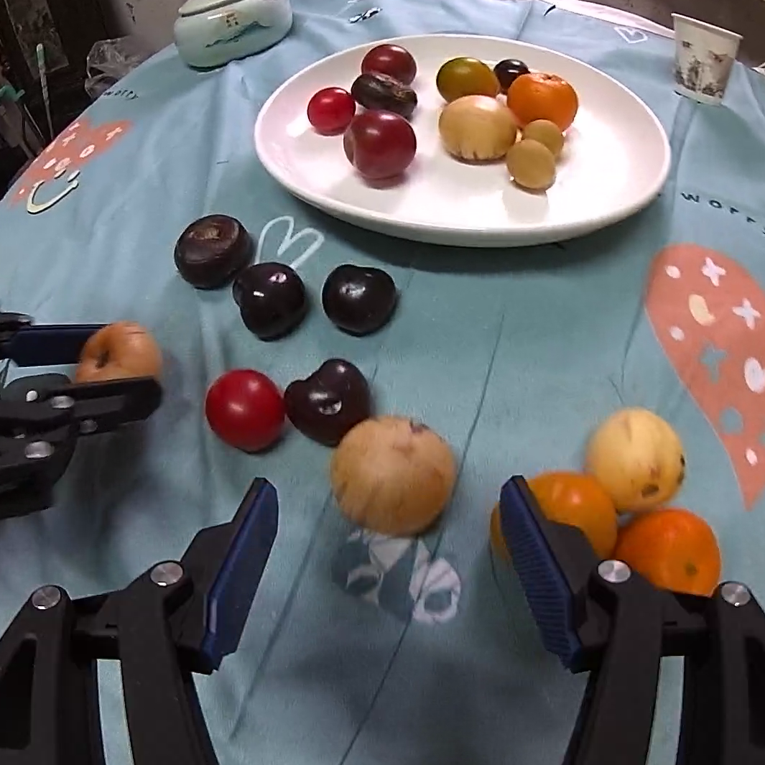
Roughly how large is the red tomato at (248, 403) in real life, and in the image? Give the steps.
Real span ≈ 3.0 cm
Opposite edges: (228, 443), (263, 374)
Span in pixels = √((263 - 228)² + (443 - 374)²) = 77 px
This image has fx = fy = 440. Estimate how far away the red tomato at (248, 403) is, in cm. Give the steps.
Depth = focal length · real span / span in pixels = 440 · 3.0 / 77 = 17.1 cm
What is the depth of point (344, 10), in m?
0.41
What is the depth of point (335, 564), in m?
0.15
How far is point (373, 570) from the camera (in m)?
0.15
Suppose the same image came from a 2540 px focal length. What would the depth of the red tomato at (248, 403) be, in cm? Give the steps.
Depth = focal length · real span / span in pixels = 2540 · 3.0 / 77 = 99.0 cm
